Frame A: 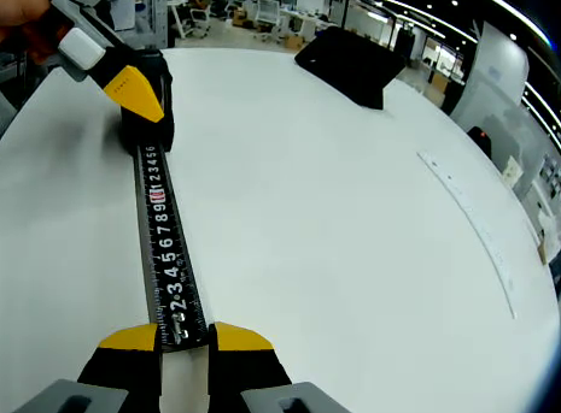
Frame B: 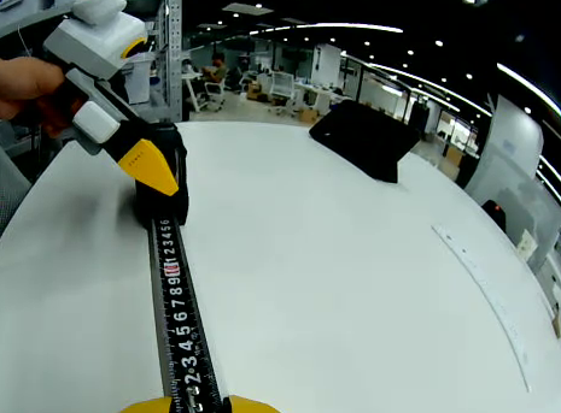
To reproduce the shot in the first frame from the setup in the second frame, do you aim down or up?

Down.

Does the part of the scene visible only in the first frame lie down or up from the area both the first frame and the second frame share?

Down.

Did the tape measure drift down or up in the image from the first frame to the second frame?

Down.

